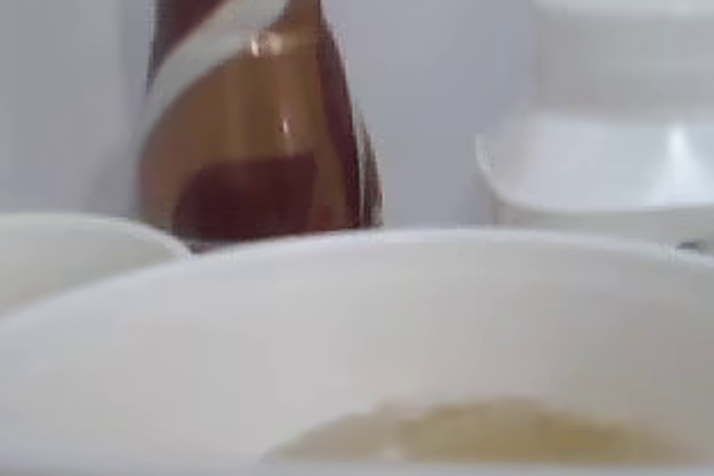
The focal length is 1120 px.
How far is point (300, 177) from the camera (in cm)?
24.4
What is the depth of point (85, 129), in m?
0.318
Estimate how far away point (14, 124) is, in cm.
31.0
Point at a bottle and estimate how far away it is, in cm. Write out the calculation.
Location: (255, 145)
Edges: (152, 64), (342, 64)
Span in the image = 342 - 152 = 190 px
Real span ≈ 4.1 cm
Depth = focal length · real span / span in the image = 1120 · 4.1 / 190 = 24.2 cm
